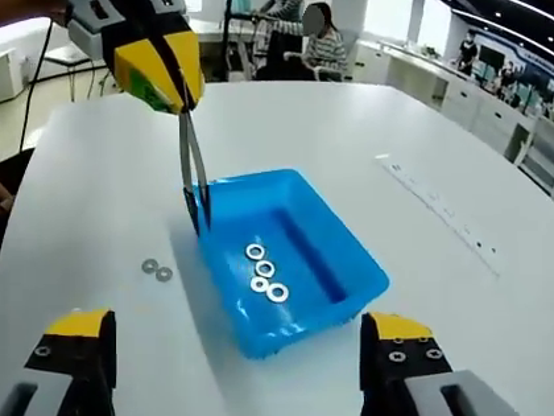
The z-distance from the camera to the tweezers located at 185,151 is 14.9 centimeters.
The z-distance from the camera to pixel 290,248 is 28.6 centimeters.
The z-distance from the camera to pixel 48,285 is 19.1 centimeters.
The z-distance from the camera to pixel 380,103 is 78.2 centimeters.
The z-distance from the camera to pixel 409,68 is 267.0 centimeters.
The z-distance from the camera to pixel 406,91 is 286.9 centimeters.
